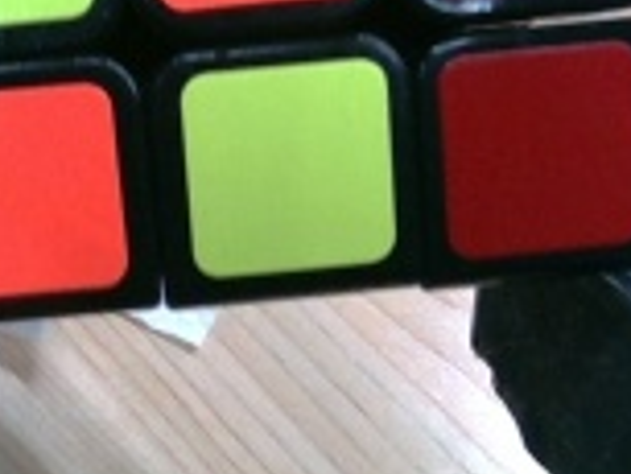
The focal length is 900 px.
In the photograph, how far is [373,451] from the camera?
0.18 meters

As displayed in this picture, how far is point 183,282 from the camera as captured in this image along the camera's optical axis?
2.53 inches

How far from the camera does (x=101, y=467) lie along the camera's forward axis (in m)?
0.15

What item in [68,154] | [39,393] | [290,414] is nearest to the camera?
[68,154]

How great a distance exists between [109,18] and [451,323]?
16.3 cm

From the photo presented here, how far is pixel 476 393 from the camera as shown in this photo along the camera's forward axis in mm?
200

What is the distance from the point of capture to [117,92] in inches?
2.34

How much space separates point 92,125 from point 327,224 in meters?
0.02

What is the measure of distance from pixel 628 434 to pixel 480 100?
1.33 inches

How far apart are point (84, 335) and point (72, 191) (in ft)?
0.37

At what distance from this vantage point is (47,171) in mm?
60

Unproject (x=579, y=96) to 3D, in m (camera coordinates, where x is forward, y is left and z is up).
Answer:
(0.065, -0.018, 0.010)

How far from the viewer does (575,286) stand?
0.285 feet

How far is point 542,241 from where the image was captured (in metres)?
0.07

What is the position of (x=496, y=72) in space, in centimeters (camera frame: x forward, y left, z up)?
(6.4, -1.2, 1.1)

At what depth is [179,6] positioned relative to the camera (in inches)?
2.32

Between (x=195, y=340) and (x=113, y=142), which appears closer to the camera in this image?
(x=113, y=142)

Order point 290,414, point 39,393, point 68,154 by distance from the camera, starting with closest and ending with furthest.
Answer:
point 68,154
point 39,393
point 290,414

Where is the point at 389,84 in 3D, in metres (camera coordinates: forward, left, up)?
(0.063, -0.005, 0.011)

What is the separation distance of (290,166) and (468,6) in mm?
16

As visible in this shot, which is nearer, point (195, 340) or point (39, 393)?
point (39, 393)

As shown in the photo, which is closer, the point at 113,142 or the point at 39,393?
the point at 113,142
